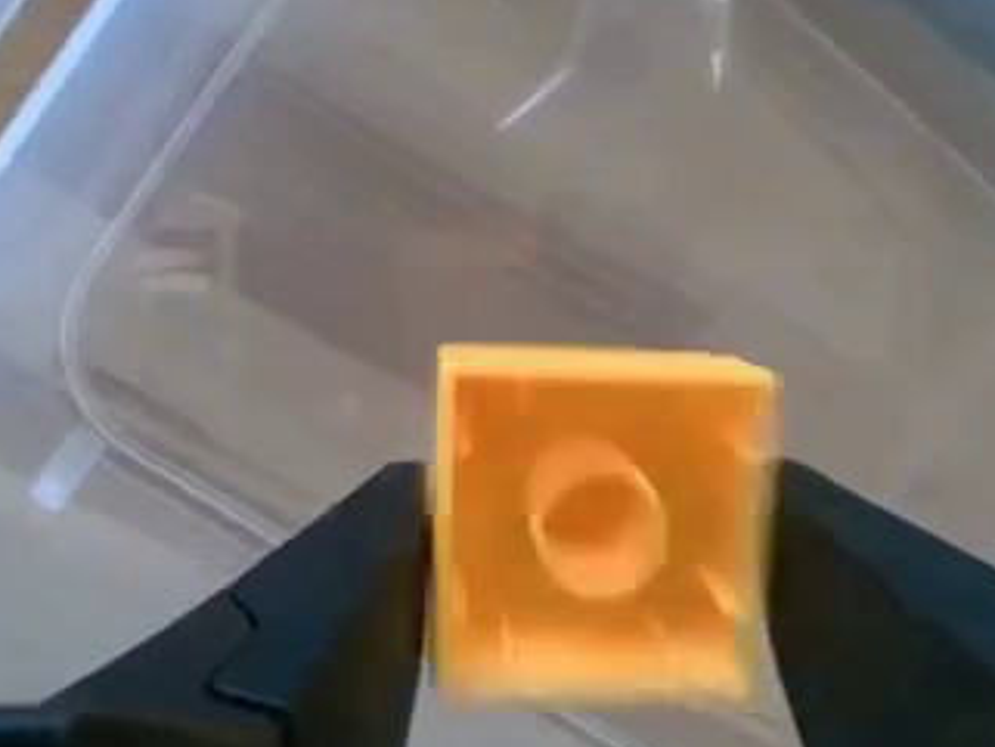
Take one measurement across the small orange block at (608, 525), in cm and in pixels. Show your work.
Real size ≈ 3.1 cm
Opposite edges: (436, 519), (765, 531)
Apparent size = √((765 - 436)² + (531 - 519)²) = 329 px
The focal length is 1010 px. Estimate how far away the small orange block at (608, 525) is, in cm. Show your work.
Depth = focal length × real size / apparent size = 1010 × 3.1 / 329 = 9.5 cm
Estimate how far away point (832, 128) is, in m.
0.17
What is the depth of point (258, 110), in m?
0.16
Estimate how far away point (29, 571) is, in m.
0.17
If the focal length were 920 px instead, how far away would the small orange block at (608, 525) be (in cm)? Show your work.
Depth = focal length × real size / apparent size = 920 × 3.1 / 329 = 8.7 cm
